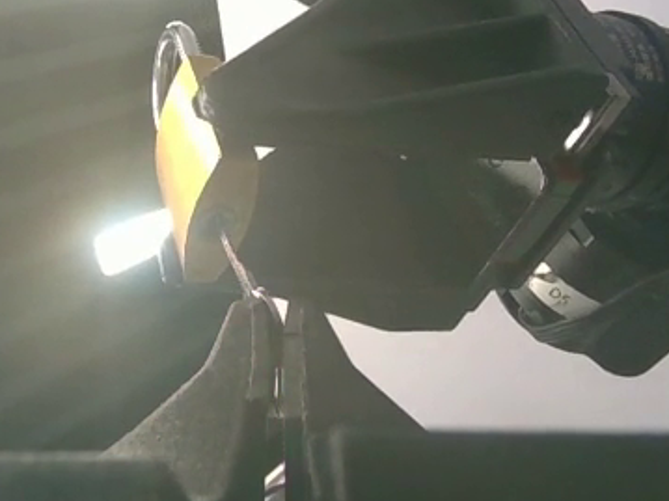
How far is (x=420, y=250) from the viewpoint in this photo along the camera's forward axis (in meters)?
0.194

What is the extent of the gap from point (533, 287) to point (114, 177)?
2406 mm

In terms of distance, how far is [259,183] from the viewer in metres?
0.168

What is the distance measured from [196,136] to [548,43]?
0.082 m

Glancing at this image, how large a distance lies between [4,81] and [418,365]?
1756 mm

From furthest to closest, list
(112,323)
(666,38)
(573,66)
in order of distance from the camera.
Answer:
(112,323) → (666,38) → (573,66)

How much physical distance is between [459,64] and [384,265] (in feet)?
0.163

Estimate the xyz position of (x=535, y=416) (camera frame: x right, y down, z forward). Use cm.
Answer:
(19.1, 15.8, 79.1)

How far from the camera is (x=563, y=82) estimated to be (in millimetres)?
169

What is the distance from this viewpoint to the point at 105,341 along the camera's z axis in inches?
101.80

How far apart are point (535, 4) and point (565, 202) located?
4.7cm

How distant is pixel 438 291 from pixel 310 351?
0.096 meters

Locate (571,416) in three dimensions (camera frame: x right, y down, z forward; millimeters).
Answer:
(217, 152, 764)

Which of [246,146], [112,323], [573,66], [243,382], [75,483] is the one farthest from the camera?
[112,323]

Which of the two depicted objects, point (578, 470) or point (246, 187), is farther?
point (246, 187)

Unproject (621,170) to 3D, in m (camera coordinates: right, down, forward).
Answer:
(0.078, -0.022, 0.223)

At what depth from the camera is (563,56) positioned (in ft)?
0.580

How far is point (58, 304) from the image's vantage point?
2.412 meters

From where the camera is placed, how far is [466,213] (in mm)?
194

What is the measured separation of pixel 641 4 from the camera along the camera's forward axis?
0.579 meters

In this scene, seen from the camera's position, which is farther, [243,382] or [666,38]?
[666,38]

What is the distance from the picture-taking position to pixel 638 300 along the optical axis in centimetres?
27.9

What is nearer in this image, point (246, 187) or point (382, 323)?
point (246, 187)
